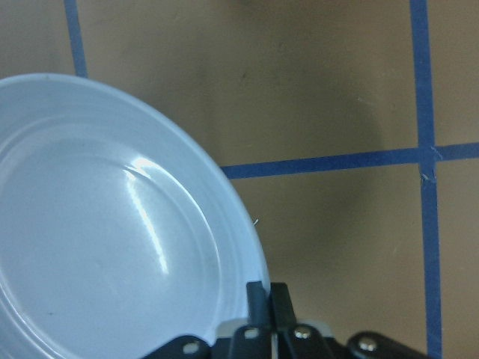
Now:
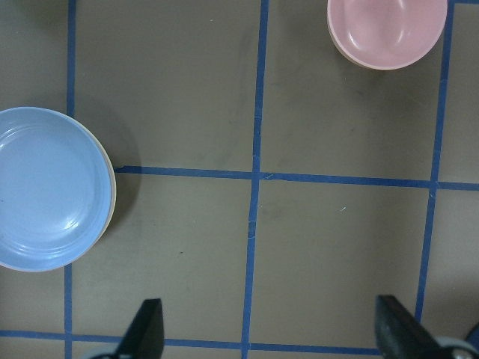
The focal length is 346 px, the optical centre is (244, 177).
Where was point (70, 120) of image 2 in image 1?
out of view
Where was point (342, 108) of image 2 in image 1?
[213, 37]
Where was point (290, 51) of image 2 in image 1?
out of view
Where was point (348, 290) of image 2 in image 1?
out of view
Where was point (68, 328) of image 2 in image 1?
out of view
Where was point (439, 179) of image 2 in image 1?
[438, 142]
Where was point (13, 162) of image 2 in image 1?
out of view
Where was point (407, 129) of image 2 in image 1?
[349, 51]
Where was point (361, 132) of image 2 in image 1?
[258, 75]
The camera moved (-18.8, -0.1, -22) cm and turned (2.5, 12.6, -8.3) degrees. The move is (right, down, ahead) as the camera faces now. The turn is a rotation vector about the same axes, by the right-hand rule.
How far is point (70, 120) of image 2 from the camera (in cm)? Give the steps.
Same point in image 1: out of view, so can't triangulate
Estimated depth ≈ 41.8 cm
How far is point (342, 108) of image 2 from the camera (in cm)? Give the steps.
Same point in image 1: (213, 37)
Lens distortion: small
Without the rotation = (213, 37) rotated by (-2.5, -12.6, 8.3) degrees = (155, 41)
Parallax in x = 155 - 342 = -187 px
Pixels from centre = 155 - 244 = -89 px
Depth = (focal length * move right - pixels from centre * move ahead) / parallax = (346 * (-18.8) - (-89) * (-22)) / (-187) = (-6504.8 - 1958) / (-187) = -8462.8 / (-187) = 45.3 cm
